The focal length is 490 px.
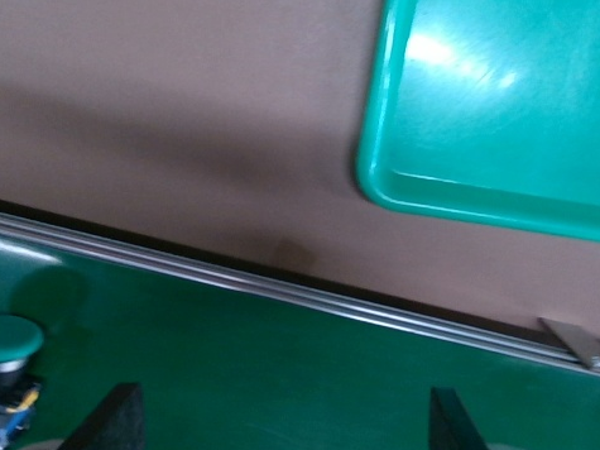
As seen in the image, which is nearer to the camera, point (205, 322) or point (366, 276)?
point (205, 322)

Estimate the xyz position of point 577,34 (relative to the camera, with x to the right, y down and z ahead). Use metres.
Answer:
(0.176, -0.121, 0.299)

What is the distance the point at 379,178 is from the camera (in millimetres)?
308

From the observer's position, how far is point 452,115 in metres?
0.32

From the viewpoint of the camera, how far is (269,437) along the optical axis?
307mm

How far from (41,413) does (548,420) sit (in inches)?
12.46

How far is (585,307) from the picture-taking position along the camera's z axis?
1.145ft

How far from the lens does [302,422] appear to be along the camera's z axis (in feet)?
1.00

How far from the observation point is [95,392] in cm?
30.4

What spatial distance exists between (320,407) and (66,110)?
25.3cm

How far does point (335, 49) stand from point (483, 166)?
0.12m

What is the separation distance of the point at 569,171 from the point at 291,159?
18.9cm

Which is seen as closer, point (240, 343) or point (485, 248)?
point (240, 343)

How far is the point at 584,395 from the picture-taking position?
292 mm

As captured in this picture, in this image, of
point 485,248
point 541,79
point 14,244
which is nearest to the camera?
point 14,244

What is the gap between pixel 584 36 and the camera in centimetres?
29.9

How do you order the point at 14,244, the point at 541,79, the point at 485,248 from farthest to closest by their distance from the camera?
the point at 485,248, the point at 541,79, the point at 14,244

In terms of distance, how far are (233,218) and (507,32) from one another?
217 mm

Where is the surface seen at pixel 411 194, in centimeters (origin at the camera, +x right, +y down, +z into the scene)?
(7.2, -2.0, 31.5)

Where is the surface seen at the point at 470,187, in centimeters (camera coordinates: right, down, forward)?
(11.6, -2.5, 32.6)

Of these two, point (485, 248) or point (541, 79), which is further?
point (485, 248)

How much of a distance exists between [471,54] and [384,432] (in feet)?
0.80

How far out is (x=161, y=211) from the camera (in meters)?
0.34
